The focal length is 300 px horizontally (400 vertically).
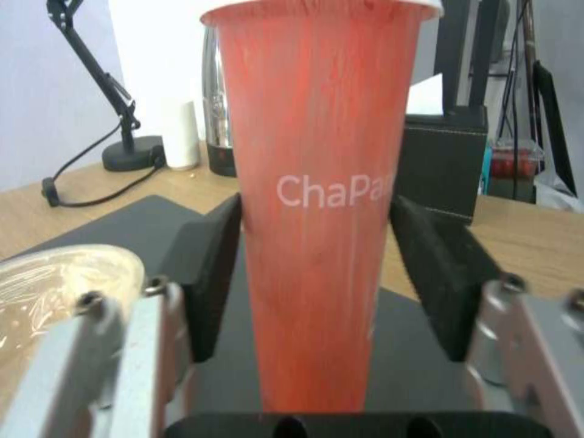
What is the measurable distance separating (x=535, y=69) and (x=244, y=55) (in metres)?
2.339

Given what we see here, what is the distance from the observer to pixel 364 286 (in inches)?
4.91

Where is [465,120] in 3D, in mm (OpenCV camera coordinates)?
(221, -93, 373)

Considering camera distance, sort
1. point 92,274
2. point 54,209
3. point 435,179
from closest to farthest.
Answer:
point 92,274, point 435,179, point 54,209

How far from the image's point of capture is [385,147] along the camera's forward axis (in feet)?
0.329

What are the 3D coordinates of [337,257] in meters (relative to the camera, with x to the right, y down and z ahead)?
(0.017, 0.011, 0.111)

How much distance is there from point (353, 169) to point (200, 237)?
54mm

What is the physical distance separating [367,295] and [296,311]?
0.032 metres

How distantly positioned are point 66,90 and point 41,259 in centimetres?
90.7

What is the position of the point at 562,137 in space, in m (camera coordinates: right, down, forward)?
(1.385, -0.311, 1.496)

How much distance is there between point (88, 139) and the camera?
95.4 centimetres

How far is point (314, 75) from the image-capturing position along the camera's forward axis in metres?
0.084

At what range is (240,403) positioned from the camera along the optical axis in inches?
7.77

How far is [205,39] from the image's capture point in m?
0.525

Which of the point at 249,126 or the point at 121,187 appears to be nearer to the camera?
the point at 249,126

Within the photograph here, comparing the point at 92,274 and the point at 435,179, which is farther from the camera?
the point at 435,179

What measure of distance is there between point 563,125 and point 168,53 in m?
2.662

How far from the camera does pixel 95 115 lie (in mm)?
947

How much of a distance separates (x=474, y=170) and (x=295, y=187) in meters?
0.341

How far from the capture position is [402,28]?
8.8 centimetres

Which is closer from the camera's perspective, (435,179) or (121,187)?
(435,179)

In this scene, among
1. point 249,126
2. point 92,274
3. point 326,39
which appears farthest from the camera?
point 92,274

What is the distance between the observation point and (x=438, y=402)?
0.190 metres
